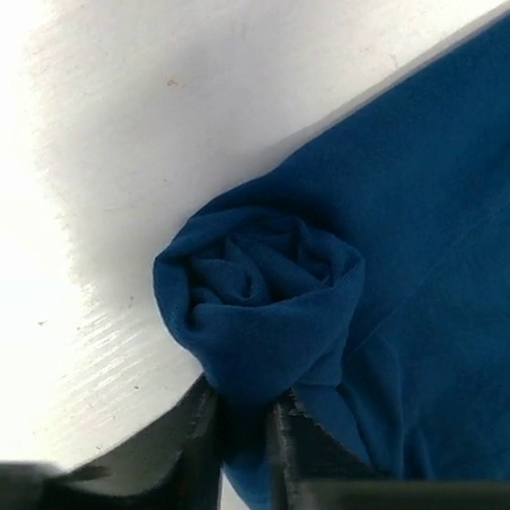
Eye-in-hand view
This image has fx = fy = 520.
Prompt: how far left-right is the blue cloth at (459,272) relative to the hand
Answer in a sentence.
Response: Measured left/right from the fingertips, the blue cloth at (459,272) sits 0.072 meters right.

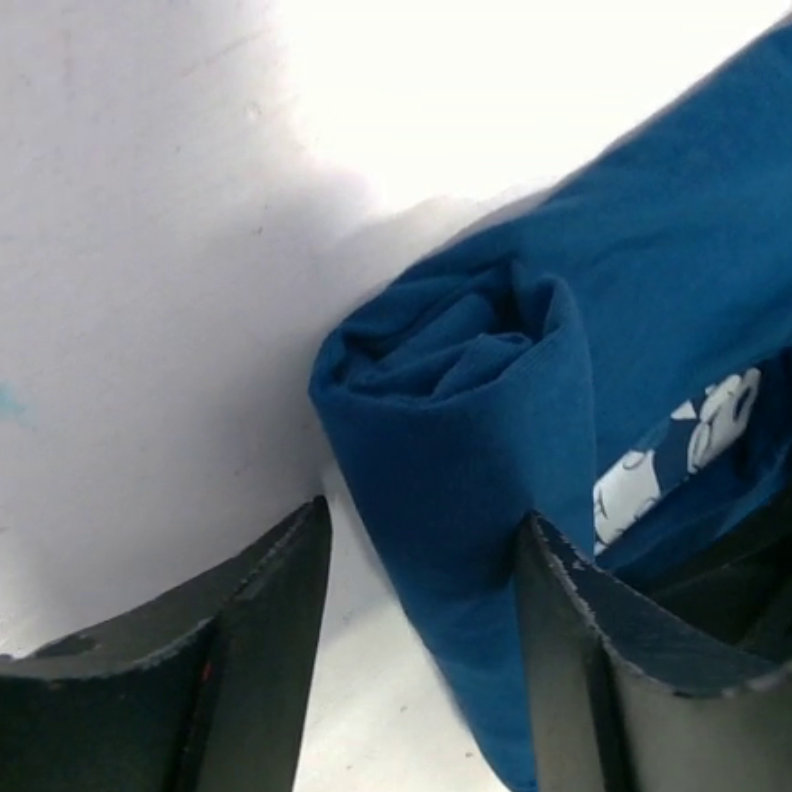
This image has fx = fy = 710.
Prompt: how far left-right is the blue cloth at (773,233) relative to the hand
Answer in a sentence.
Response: Measured left/right from the fingertips, the blue cloth at (773,233) sits 0.092 meters right.

